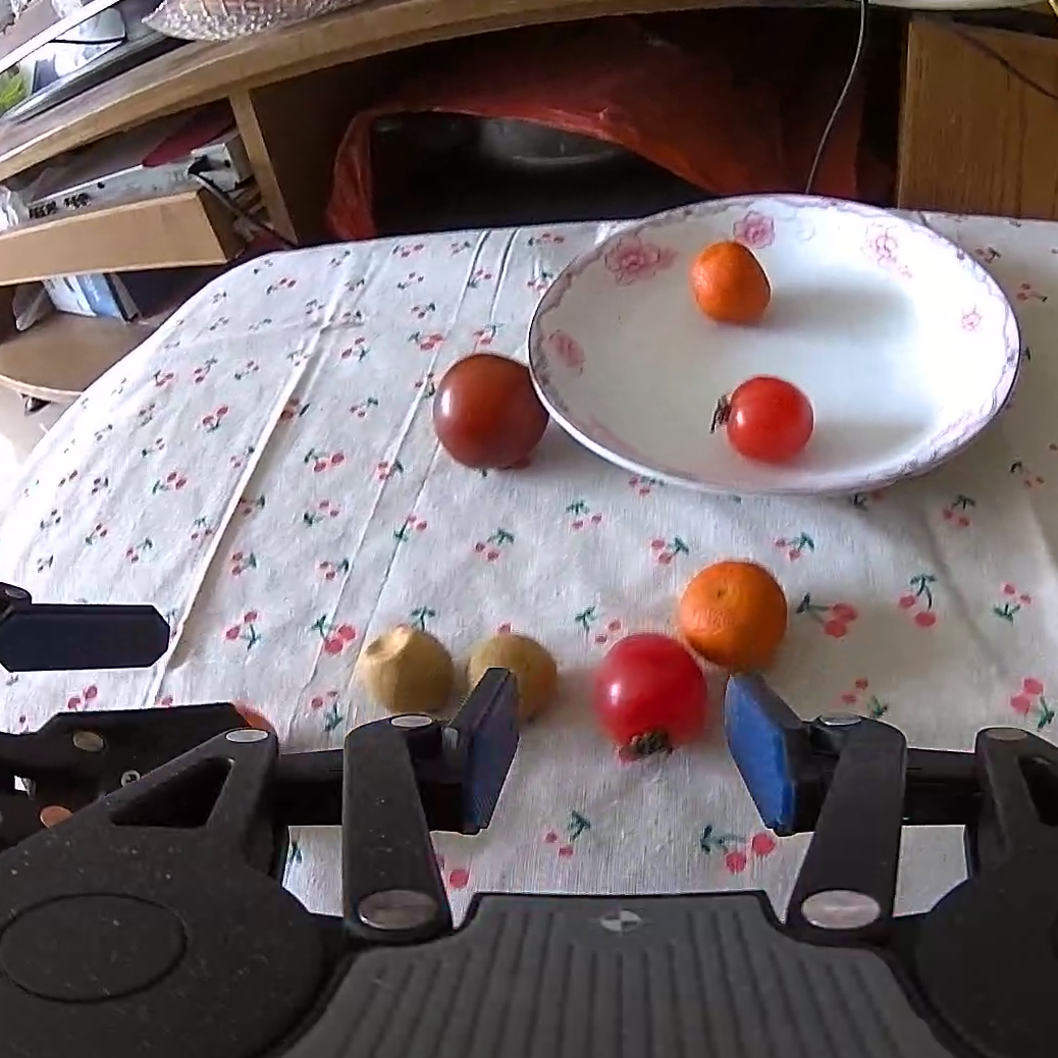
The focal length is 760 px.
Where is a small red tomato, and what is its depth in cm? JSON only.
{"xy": [770, 421], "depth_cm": 24.0}
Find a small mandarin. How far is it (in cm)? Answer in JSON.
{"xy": [728, 279], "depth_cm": 29.4}
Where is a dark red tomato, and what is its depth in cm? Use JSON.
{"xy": [489, 412], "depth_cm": 25.7}
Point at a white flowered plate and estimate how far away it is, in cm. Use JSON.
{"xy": [957, 439], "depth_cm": 21.4}
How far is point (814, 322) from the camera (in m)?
0.30
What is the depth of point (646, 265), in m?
0.33
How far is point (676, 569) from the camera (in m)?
0.24
